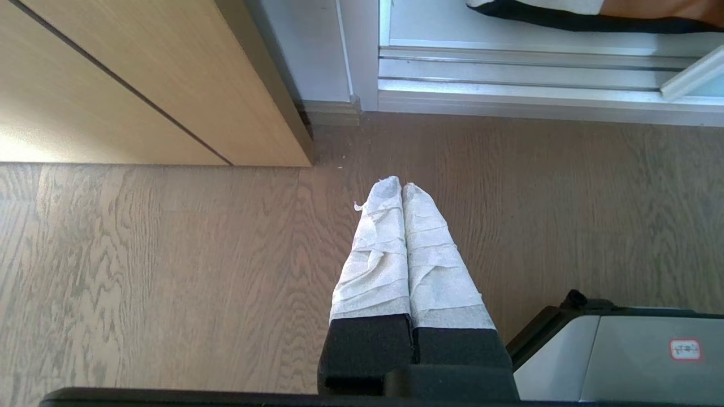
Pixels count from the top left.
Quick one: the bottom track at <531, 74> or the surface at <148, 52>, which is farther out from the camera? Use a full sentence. Given the surface at <148, 52> and the bottom track at <531, 74>, the farther one from the lens is the bottom track at <531, 74>.
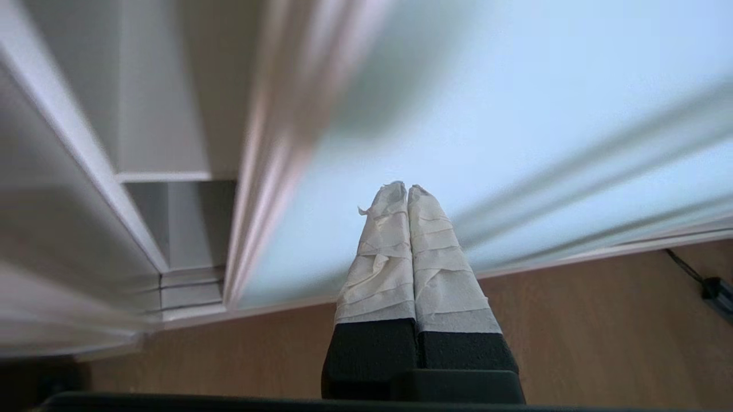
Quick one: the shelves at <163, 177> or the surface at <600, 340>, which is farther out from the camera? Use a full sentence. Given the surface at <600, 340> and the shelves at <163, 177>, the farther one from the lens is the surface at <600, 340>.
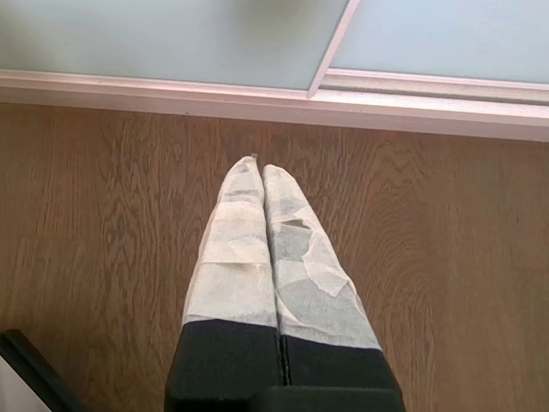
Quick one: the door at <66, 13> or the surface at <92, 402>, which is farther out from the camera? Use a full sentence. Given the surface at <92, 402> and the door at <66, 13>, the farther one from the lens is the surface at <92, 402>.
